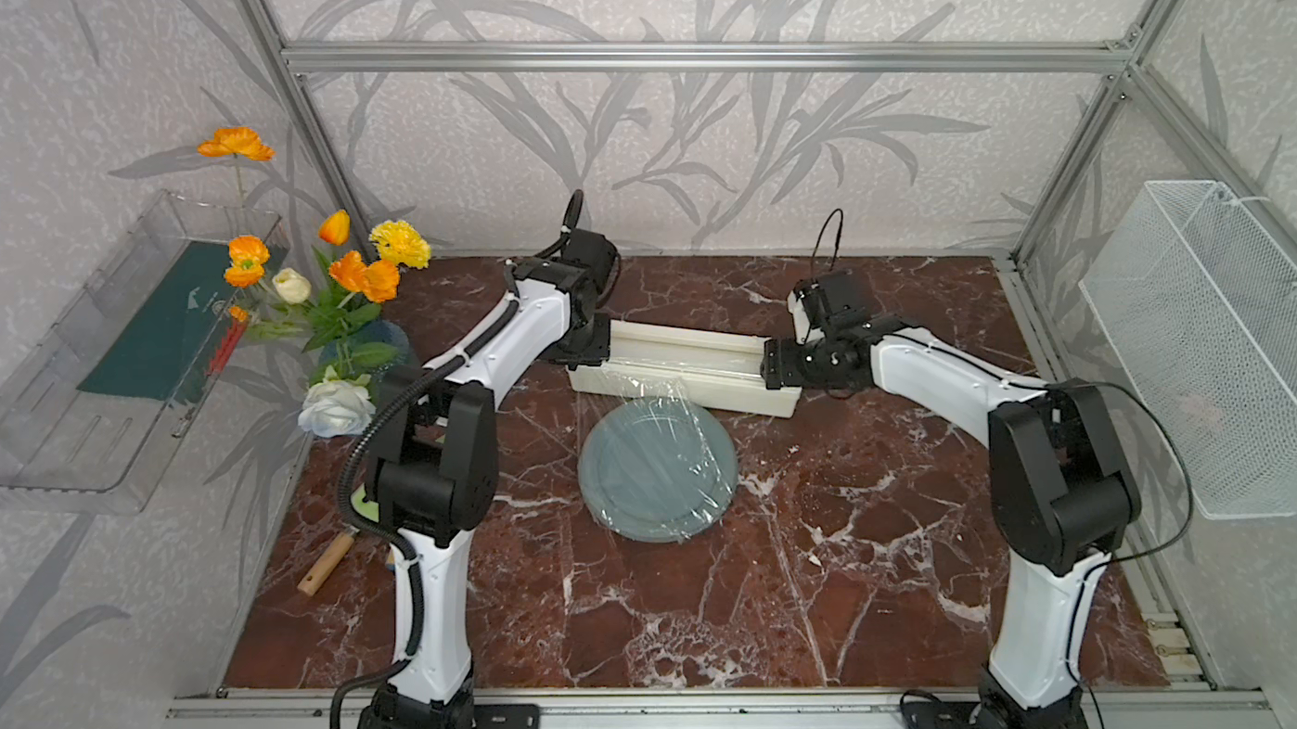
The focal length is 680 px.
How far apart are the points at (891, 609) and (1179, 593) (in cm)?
40.1
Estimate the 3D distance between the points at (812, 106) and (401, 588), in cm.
85.5
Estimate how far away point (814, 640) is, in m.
0.82
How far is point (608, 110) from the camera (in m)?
1.05
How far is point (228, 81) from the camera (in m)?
0.88
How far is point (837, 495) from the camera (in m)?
0.94
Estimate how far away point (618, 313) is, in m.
1.14
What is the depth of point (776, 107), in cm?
105.6
